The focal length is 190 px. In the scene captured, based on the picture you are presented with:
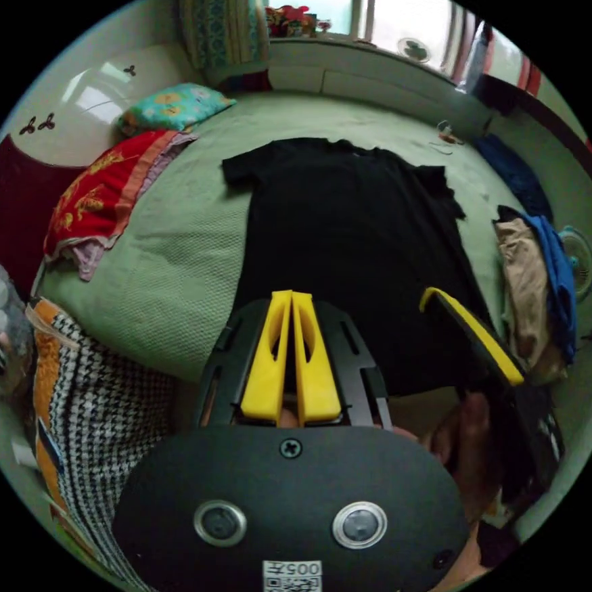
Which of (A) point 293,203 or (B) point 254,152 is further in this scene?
(B) point 254,152

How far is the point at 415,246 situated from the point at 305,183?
1.153 ft

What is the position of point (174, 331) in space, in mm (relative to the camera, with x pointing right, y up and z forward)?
(-272, -76, 369)

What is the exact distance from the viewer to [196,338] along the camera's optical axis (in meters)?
0.37

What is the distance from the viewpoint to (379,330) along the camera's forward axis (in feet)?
1.20

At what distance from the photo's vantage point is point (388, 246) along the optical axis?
432mm

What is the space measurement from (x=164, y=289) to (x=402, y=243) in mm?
609

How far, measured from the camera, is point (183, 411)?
0.82m

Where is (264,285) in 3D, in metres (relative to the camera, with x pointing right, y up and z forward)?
(-0.066, 0.022, 0.398)

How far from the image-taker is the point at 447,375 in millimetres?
334

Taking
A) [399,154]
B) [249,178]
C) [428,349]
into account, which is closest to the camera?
[428,349]

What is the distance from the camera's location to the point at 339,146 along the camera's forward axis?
57.5 cm

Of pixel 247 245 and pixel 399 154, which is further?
pixel 399 154

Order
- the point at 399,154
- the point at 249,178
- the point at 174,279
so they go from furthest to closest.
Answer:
the point at 399,154 > the point at 249,178 > the point at 174,279

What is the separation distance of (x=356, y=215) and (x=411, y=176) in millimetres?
332

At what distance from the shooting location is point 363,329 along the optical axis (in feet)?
1.21

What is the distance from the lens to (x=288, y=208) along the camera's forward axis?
46.5 centimetres

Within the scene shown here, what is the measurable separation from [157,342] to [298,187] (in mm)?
543

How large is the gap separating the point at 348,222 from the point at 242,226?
265 mm

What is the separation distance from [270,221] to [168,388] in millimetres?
925

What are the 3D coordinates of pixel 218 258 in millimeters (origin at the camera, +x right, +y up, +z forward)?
(-181, 89, 423)

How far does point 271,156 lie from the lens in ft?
1.83

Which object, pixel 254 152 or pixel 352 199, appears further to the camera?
pixel 254 152
